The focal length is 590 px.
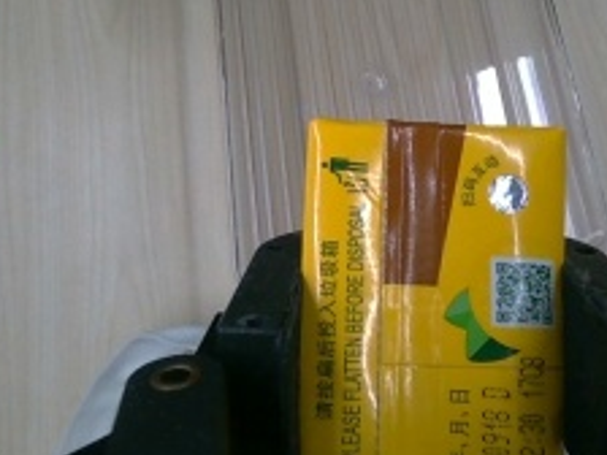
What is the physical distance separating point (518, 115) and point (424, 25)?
7.8cm

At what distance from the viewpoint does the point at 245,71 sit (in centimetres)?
34.3

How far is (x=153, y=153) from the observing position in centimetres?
33.1

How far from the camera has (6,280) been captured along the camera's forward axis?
31.5 centimetres

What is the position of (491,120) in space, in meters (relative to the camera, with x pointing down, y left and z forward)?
(-0.061, -0.108, 0.328)

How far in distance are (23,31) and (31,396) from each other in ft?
0.672

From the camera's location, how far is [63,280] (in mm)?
314

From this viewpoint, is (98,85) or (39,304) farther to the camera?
(98,85)

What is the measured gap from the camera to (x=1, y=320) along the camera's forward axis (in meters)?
0.309

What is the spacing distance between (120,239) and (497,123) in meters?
0.216

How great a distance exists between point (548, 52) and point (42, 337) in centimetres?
32.0

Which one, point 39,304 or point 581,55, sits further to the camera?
point 581,55

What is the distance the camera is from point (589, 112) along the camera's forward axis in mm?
327

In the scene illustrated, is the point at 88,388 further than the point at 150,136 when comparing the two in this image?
No

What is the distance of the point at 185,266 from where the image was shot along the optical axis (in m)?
0.313

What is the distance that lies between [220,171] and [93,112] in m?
0.080

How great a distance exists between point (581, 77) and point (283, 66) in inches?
6.91

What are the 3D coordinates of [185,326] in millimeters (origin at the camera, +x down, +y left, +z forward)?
(46, 53, 277)

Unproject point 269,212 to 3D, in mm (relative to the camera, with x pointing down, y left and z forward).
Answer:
(-8, 17, 319)

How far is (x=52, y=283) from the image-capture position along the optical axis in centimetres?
31.4

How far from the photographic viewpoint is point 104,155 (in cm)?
33.2
